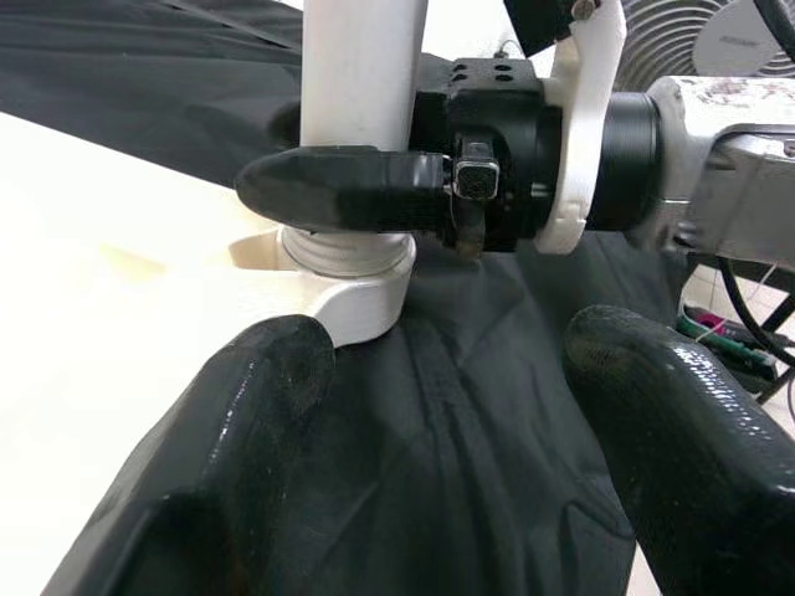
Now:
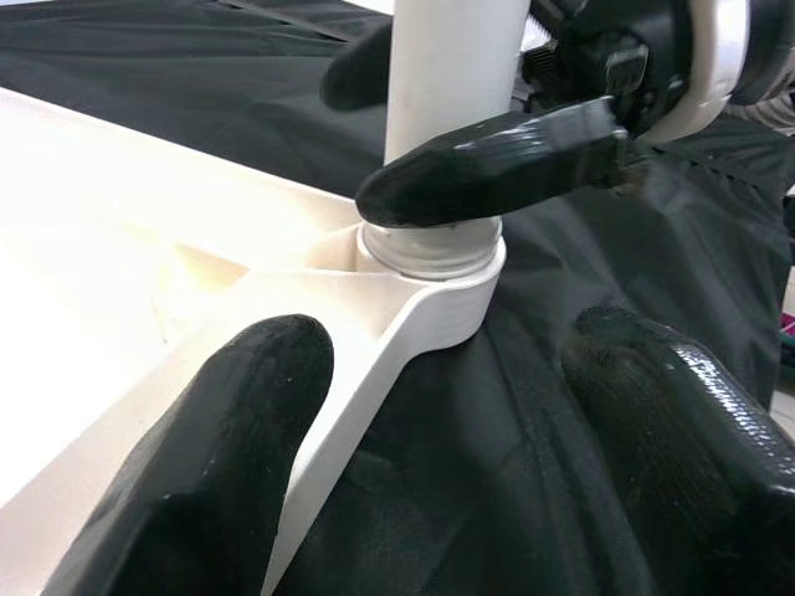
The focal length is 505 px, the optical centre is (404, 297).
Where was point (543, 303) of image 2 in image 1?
[455, 304]
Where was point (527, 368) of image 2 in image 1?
[434, 363]
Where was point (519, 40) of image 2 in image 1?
moved
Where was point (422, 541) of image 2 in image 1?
[324, 519]
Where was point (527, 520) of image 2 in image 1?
[422, 499]
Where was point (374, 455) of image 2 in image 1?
hidden
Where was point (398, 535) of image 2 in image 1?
[301, 514]
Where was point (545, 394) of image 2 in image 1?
[450, 386]
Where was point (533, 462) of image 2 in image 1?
[432, 447]
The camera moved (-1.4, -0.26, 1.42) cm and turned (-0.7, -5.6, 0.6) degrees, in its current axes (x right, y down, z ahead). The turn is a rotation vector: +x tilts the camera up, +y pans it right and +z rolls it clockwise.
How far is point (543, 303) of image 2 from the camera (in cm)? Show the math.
Match in image 1: (455, 304)
Lens distortion: small
Corrected for the turn = (455, 304) rotated by (0.7, 5.6, -0.6) degrees = (506, 297)
Parallax in x = 506 − 543 = -37 px
Pixels from centre = 506 − 404 = 102 px
Depth = (focal length × move right − pixels from centre × move ahead) / parallax = (505 × (-1.4) − 102 × 1.42) / (-37) = (-707 − 144.84) / (-37) = -851.84 / (-37) = 23.0 cm
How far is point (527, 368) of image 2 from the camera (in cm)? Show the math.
Match in image 1: (434, 363)
Lens distortion: small
Corrected for the turn = (434, 363) rotated by (0.7, 5.6, -0.6) degrees = (485, 357)
Parallax in x = 485 − 527 = -42 px
Pixels from centre = 485 − 404 = 81 px
Depth = (focal length × move right − pixels from centre × move ahead) / parallax = (505 × (-1.4) − 81 × 1.42) / (-42) = (-707 − 115.02) / (-42) = -822.02 / (-42) = 19.6 cm
